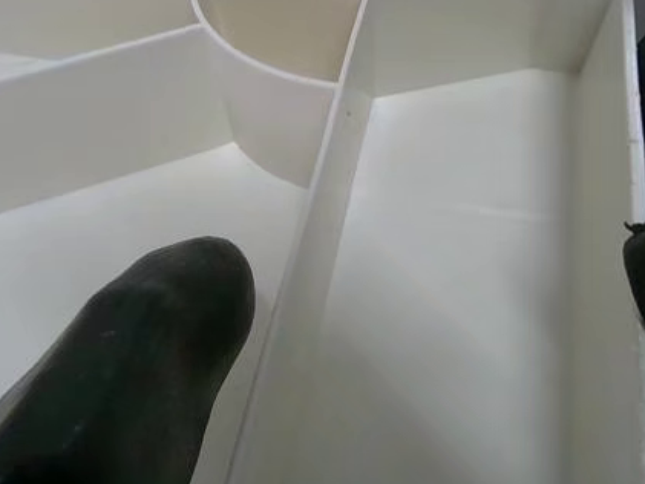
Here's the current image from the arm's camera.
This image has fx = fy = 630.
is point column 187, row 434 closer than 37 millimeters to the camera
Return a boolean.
False

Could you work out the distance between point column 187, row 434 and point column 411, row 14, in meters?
0.142 meters.

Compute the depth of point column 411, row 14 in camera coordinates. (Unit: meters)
0.180 meters.

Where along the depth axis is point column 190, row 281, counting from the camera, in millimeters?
84 millimeters.

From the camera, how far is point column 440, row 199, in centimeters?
17.3 centimeters.

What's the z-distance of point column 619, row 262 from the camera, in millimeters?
113 millimeters.

